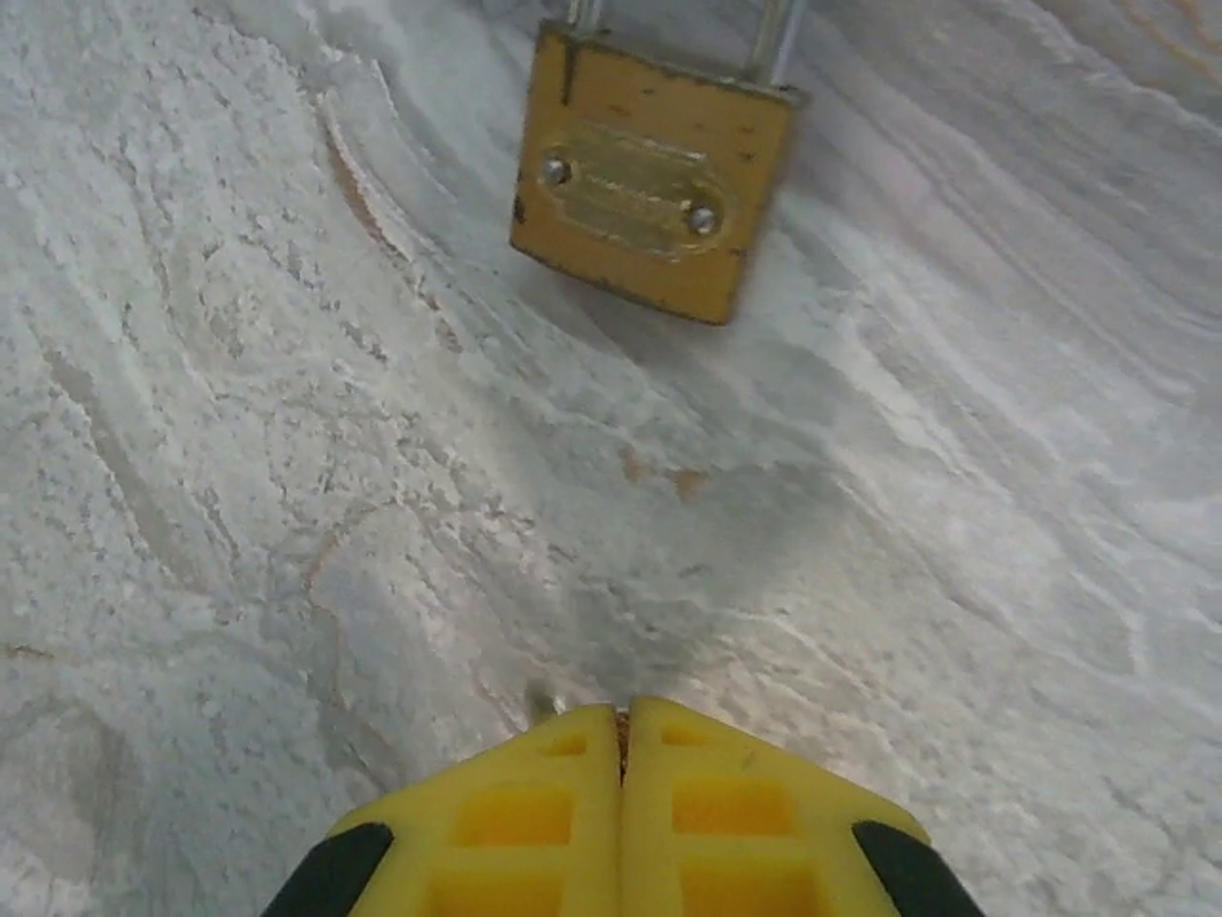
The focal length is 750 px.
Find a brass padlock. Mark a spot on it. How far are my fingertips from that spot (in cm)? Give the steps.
Where the fingertips would meet: pixel (622, 741), depth: about 9.3 cm
Brass padlock: pixel (652, 151), depth: about 7.8 cm
Ahead = object depth - fingertip depth = 7.8 - 9.3 = -1.5 cm
Right of the fingertips: about 0.3 cm
Down from the fingertips: about -6.8 cm
Straight-line distance = sqrt(ahead^2 + right^2 + down^2) = sqrt((-1.5)^2 + 0.3^2 + (-6.8)^2) = 7.0 cm
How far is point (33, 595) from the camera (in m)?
0.121
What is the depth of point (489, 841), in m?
0.074
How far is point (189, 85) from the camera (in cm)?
11.2
